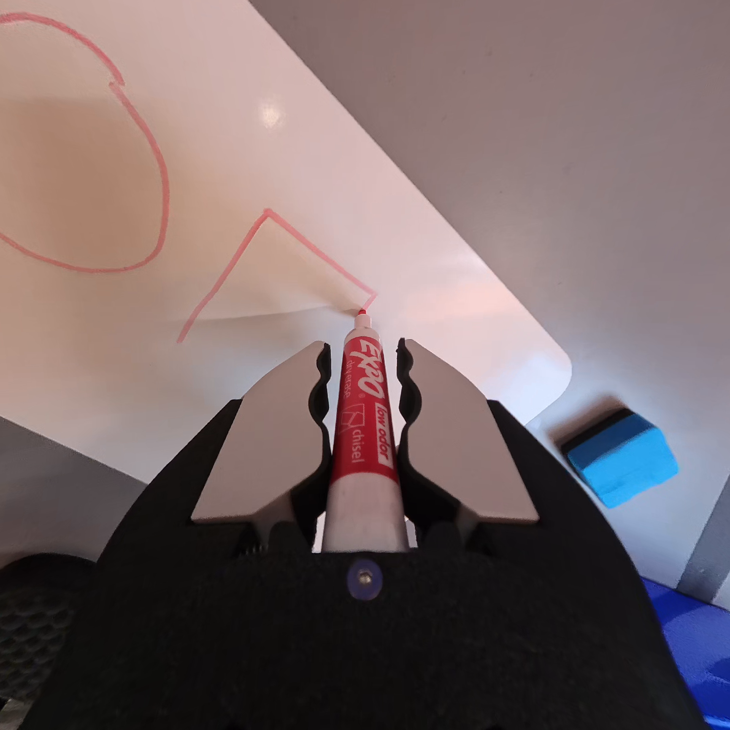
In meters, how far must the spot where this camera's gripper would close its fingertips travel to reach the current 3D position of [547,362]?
0.113

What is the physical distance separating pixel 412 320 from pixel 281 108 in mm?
106

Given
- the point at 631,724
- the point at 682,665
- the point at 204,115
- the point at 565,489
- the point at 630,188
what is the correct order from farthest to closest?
1. the point at 682,665
2. the point at 630,188
3. the point at 204,115
4. the point at 565,489
5. the point at 631,724

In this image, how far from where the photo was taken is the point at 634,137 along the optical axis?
13.6 cm

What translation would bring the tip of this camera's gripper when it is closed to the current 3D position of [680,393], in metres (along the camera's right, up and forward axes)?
(0.202, -0.026, 0.052)

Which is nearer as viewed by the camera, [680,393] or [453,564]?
[453,564]

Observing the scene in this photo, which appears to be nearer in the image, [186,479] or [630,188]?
[186,479]

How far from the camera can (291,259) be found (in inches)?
5.76

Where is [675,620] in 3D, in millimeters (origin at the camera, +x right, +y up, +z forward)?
(242, -199, 238)

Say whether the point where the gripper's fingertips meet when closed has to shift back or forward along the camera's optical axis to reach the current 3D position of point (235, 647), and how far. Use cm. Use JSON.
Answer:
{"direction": "back", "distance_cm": 10.2}

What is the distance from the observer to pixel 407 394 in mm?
101

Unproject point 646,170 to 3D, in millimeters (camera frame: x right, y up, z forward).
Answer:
(131, 90, 142)

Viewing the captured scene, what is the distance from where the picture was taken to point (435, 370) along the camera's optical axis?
10.7cm

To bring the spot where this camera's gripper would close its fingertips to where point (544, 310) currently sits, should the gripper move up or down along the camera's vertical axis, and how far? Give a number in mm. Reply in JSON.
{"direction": "up", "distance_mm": 22}

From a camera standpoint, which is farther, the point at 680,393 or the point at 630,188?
the point at 680,393

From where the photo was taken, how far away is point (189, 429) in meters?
0.181

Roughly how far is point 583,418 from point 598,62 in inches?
7.15

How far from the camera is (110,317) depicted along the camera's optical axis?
0.495 feet

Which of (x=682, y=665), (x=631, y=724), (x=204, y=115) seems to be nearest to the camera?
(x=631, y=724)

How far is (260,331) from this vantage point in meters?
0.160

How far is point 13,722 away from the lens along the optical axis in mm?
807

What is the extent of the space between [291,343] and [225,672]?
5.32 inches

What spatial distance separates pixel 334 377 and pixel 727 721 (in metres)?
0.274

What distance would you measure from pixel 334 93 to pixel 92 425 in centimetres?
20.9

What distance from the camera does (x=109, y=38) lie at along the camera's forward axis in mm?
111

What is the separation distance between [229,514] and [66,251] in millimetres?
153

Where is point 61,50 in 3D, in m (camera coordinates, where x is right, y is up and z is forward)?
(-0.110, 0.114, 0.111)
